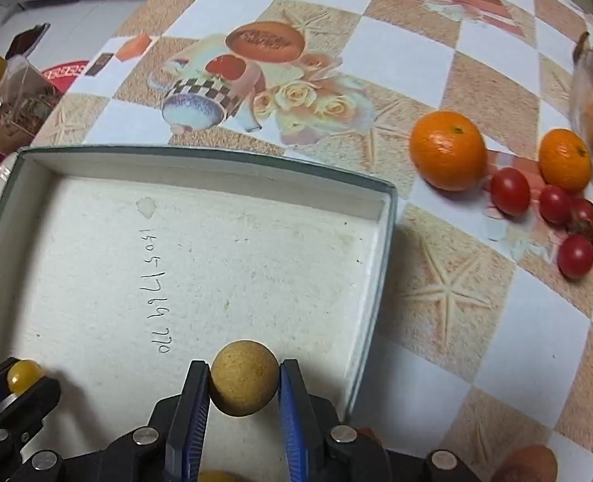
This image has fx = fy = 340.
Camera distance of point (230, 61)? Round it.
19cm

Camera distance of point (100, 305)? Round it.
15cm

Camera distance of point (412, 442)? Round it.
13cm

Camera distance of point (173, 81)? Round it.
19cm

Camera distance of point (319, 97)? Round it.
18cm

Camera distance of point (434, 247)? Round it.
15cm

